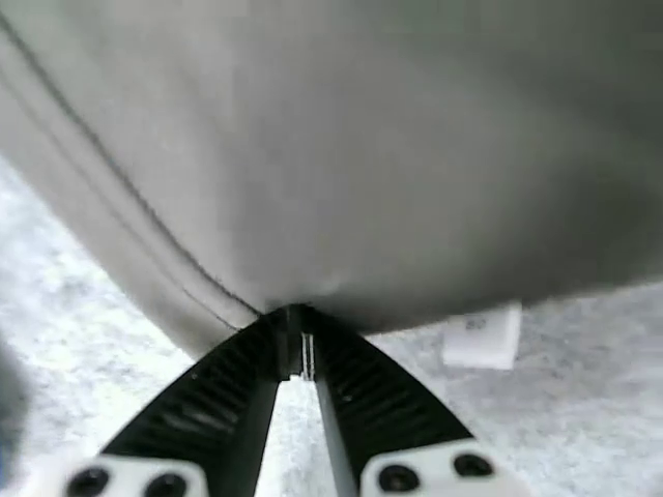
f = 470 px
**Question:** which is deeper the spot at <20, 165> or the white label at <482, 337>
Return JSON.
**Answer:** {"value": "white label at <482, 337>"}

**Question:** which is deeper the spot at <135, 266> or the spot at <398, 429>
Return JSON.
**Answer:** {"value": "spot at <135, 266>"}

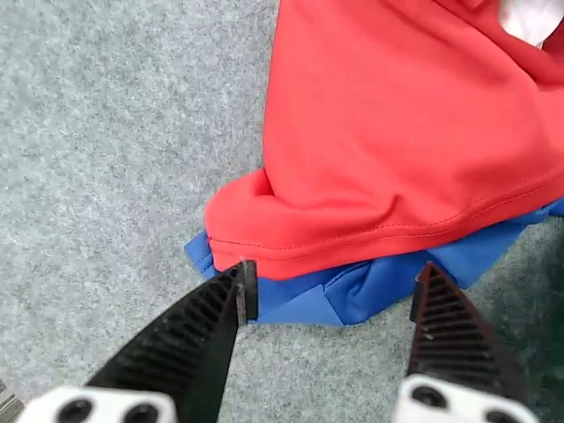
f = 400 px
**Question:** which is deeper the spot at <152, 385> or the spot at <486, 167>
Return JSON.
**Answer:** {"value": "spot at <486, 167>"}

